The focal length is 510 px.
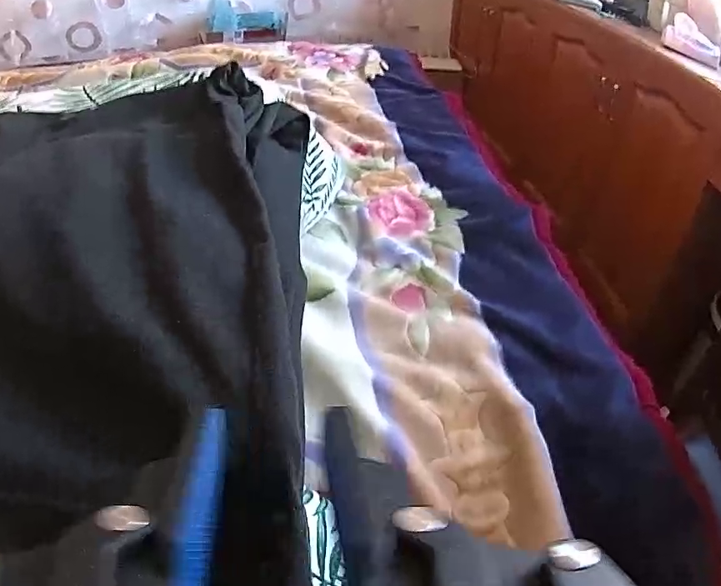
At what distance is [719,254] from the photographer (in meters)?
1.052

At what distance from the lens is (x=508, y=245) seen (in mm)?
728

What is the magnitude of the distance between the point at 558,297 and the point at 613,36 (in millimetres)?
934

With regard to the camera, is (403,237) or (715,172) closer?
(403,237)

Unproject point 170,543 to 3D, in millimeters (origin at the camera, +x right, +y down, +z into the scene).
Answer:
(-26, 36, 65)

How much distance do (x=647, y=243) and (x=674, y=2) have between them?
741mm

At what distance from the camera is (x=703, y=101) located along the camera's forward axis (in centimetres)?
90.4

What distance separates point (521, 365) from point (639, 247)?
86.4 cm

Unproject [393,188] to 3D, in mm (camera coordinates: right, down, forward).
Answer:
(52, -160, 796)

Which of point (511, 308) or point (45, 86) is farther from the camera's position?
point (45, 86)

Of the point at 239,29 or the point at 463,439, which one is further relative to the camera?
the point at 239,29

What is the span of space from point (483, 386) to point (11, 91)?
1.271 meters

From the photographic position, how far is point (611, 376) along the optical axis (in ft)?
1.849

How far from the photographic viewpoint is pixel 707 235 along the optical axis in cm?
101.4

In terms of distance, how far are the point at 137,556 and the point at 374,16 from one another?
2.244 metres

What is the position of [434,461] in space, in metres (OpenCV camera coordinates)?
(0.075, 0.162, 0.485)

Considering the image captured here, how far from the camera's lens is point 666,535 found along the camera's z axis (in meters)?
0.420

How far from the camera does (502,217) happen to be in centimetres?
77.8

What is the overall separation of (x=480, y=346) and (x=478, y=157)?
1.542ft

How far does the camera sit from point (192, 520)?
70 millimetres

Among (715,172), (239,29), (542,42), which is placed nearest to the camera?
(715,172)

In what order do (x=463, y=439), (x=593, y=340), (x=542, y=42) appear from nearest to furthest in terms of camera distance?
(x=463, y=439) → (x=593, y=340) → (x=542, y=42)

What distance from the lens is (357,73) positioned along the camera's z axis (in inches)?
47.32
